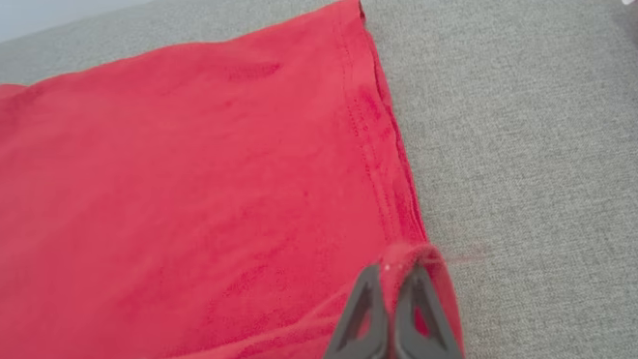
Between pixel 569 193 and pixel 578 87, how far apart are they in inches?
2.52

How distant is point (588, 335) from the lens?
0.484ft

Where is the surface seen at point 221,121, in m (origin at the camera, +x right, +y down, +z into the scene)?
(-0.048, -0.028, 0.260)

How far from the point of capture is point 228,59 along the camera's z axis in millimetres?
287

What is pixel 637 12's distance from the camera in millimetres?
246

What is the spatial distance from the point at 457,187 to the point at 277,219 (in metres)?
0.078

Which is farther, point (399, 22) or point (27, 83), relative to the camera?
point (27, 83)

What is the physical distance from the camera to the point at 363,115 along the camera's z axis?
232mm

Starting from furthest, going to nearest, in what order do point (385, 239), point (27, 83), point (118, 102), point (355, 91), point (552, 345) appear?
point (27, 83) → point (118, 102) → point (355, 91) → point (385, 239) → point (552, 345)

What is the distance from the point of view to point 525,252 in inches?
6.78

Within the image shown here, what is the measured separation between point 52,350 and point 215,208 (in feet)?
0.276

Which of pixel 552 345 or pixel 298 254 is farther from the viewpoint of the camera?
pixel 298 254

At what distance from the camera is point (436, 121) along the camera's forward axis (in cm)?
22.6

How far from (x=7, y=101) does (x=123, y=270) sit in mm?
153

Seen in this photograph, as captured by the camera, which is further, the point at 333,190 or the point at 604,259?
the point at 333,190

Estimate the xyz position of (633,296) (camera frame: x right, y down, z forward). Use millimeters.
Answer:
(113, 41, 151)

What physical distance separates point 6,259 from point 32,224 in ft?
0.063

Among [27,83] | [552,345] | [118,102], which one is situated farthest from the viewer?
[27,83]

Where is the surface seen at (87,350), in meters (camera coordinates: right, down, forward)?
(-0.089, 0.066, 0.191)

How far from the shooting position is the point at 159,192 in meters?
0.236

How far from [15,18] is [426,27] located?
0.496 m

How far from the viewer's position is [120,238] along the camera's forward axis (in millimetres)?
223

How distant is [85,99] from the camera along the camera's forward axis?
0.965 feet
